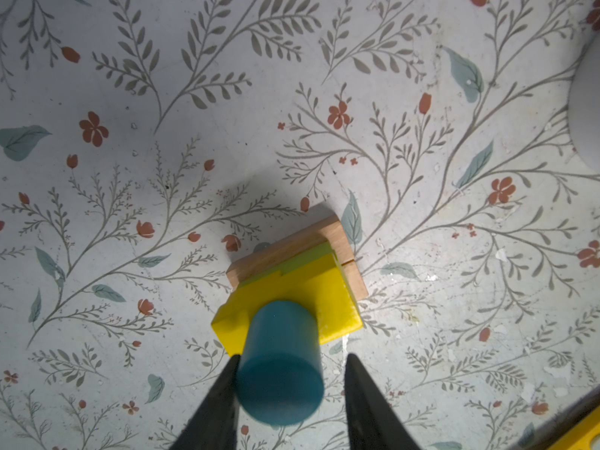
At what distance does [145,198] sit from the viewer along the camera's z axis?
0.15m

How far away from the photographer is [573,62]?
0.455ft

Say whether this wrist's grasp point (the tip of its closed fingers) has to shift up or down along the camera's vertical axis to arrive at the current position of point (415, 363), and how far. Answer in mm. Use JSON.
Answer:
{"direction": "down", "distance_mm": 43}

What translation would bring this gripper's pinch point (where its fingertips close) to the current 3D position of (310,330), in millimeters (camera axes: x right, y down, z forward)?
(8, -14, 1)

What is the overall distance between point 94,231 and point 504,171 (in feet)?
0.84

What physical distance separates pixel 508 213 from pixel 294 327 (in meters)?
0.15

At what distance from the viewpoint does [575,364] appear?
0.19m

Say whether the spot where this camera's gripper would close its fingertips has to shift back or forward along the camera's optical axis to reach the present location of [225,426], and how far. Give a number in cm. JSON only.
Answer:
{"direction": "back", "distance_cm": 2.1}

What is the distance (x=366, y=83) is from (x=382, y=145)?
33mm

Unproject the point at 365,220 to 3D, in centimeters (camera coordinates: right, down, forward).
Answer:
(4.0, -0.3, 16.0)

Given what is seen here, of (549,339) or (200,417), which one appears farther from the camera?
(549,339)

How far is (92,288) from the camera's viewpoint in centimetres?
17.0

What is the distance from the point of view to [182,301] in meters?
0.17

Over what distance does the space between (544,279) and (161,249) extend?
25.2 cm

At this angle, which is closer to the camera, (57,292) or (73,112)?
(73,112)

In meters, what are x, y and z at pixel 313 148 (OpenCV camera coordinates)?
(0.008, -0.042, 0.149)

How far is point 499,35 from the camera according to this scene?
0.443ft

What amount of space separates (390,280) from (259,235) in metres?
0.09

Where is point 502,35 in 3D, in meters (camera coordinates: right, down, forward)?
(0.105, -0.092, 0.135)

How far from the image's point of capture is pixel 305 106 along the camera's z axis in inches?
5.62

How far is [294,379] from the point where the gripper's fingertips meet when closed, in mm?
15

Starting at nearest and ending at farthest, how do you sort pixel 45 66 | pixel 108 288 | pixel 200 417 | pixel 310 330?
pixel 200 417, pixel 310 330, pixel 45 66, pixel 108 288

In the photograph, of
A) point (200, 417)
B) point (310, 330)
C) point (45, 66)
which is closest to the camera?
point (200, 417)

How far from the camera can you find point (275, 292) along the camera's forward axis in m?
0.11

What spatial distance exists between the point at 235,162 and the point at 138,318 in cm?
12.6

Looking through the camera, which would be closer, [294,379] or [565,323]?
[294,379]

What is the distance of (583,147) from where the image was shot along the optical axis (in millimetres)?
145
